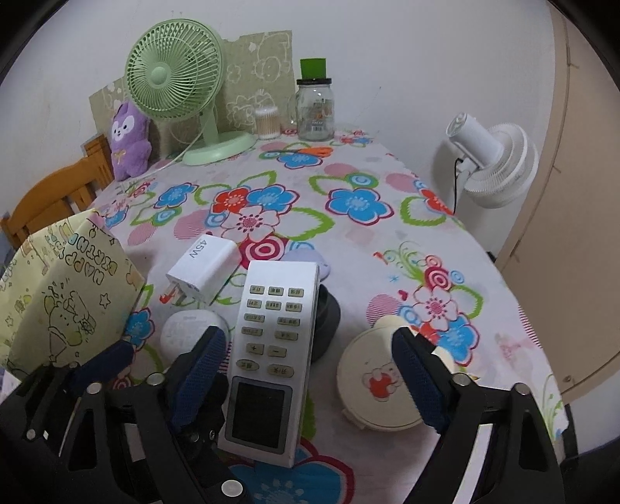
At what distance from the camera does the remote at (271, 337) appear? About 4.9 inches.
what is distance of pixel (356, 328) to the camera About 6.6 inches.
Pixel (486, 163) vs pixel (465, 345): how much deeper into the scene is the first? About 12.6 inches.
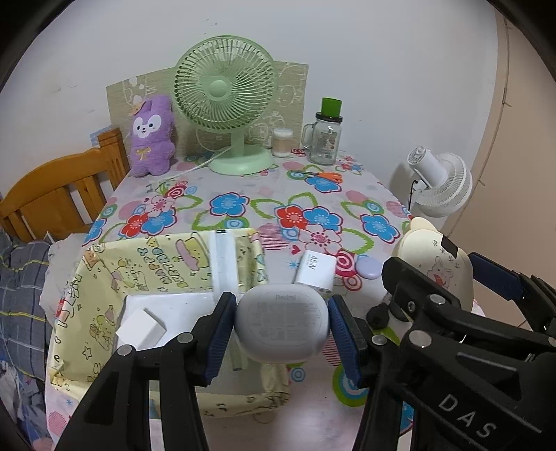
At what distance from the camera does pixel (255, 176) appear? About 18.9 inches.
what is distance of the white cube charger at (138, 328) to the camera About 6.9 inches.
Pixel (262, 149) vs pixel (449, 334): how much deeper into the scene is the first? About 19.9 inches.
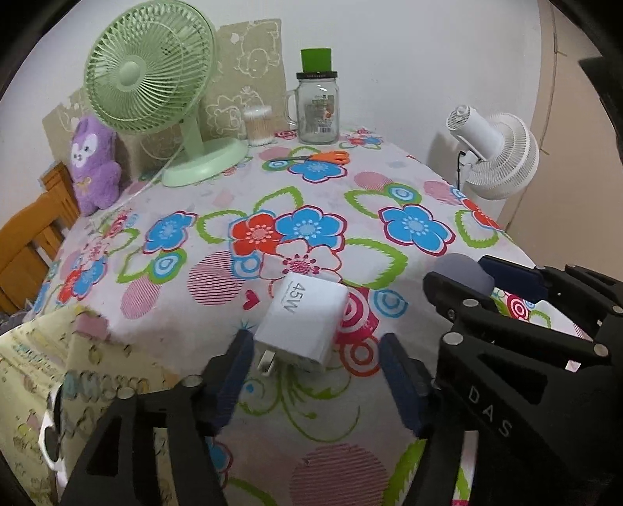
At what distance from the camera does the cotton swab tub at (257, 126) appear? About 16.3 inches.
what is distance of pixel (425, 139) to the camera About 24.6 inches.
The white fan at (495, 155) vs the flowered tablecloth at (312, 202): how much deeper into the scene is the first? About 7.6 inches.
